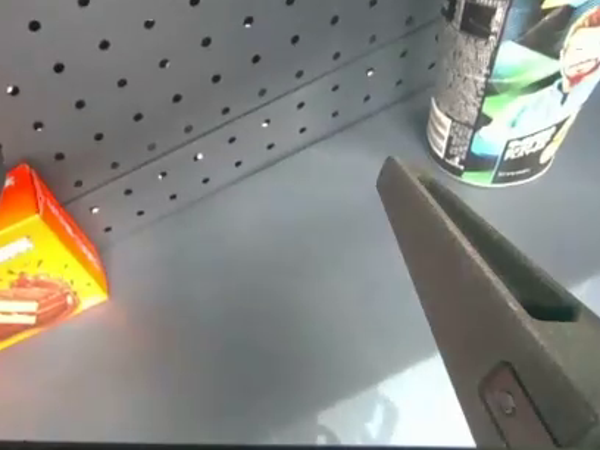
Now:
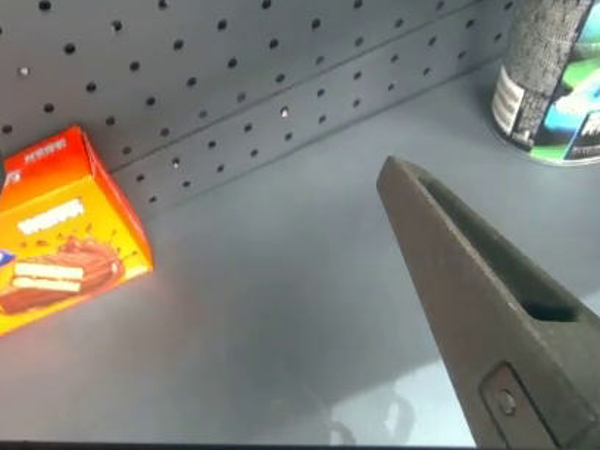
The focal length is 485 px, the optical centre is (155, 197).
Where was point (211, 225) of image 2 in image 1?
[165, 253]
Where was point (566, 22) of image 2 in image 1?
[479, 61]
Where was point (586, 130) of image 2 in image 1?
[507, 156]
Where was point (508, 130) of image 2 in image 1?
[441, 155]
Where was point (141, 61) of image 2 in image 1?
[87, 98]
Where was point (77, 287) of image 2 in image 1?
[32, 319]
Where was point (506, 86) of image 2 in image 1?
[436, 114]
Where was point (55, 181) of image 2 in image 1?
[3, 219]
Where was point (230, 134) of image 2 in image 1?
[180, 164]
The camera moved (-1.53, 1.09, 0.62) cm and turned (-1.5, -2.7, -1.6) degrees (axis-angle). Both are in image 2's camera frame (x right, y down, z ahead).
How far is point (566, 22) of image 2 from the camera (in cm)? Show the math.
In image 1: (479, 61)
Lens distortion: small
With the camera's turn undone = (479, 61) rotated by (1.5, 2.7, 1.6) degrees = (520, 52)
Parallax in x = 520 - 566 = -46 px
Pixels from centre = 520 - 155 = 365 px
Depth = (focal length * move right - pixels from centre * move ahead) / parallax = (485 * (-1.53) - 365 * 0.62) / (-46) = (-742.05 - 226.3) / (-46) = -968.35 / (-46) = 21.1 cm
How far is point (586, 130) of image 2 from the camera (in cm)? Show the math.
In image 1: (507, 156)
Lens distortion: small
With the camera's turn undone = (507, 156) rotated by (1.5, 2.7, 1.6) degrees = (545, 152)
Parallax in x = 545 - 586 = -41 px
Pixels from centre = 545 - 155 = 390 px
Depth = (focal length * move right - pixels from centre * move ahead) / parallax = (485 * (-1.53) - 390 * 0.62) / (-41) = (-742.05 - 241.8) / (-41) = -983.85 / (-41) = 24.0 cm
